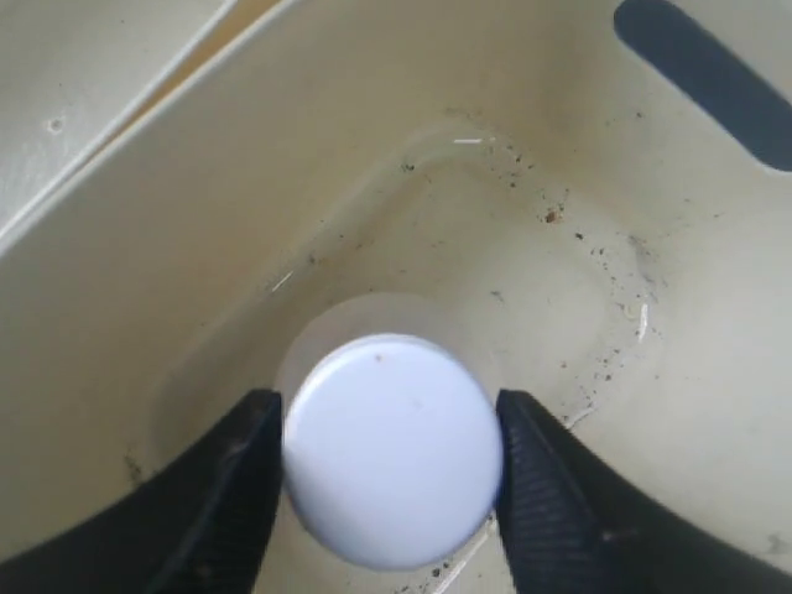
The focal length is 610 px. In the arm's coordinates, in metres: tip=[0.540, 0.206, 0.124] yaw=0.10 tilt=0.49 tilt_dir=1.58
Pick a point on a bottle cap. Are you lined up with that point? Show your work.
Bottle cap: pixel (394, 447)
Going straight down, the gripper lands at: (391, 434)
Gap right in the picture ≈ -0.001 m
Gap up in the picture ≈ 0.001 m
Picture right, in the arm's axes = (cos(yaw), sin(yaw)) = (cos(0.10), sin(0.10)) = (0.995, 0.100)
Picture up, in the arm's axes = (-sin(yaw), cos(yaw)) = (-0.100, 0.995)
Move = gap right * picture right + gap up * picture up = -0.001 * (0.995, 0.100) + 0.001 * (-0.100, 0.995) = (-0.001, 0.001) m
Goal = tip + move = (0.540, 0.206) + (-0.001, 0.001) = (0.539, 0.207) m
Length of the move = sqrt((-0.001)^2 + 0.001^2) = 0.001 m
Lined up (within 0.02 m)? 0.001 < 0.02, so yes
